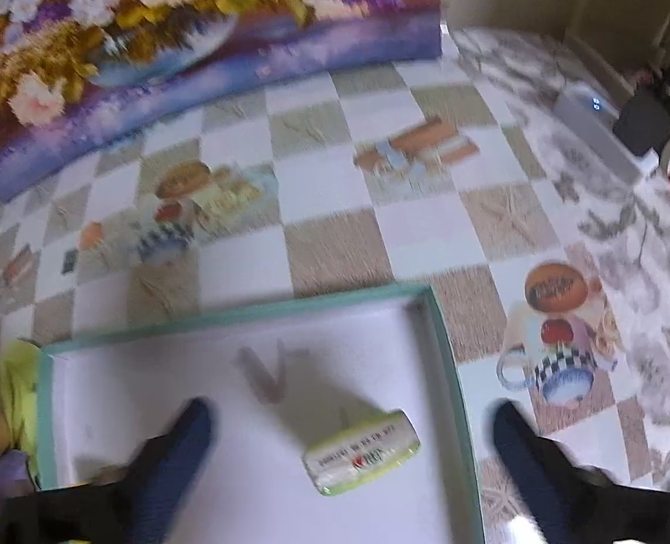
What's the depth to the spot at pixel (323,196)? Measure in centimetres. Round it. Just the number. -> 26
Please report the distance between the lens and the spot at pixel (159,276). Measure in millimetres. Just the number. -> 252
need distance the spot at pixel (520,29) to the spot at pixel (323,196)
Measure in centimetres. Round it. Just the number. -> 40
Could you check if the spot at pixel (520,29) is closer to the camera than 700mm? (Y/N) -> Y
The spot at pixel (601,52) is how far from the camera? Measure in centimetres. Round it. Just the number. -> 34
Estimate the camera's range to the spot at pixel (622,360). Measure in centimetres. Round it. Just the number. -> 19
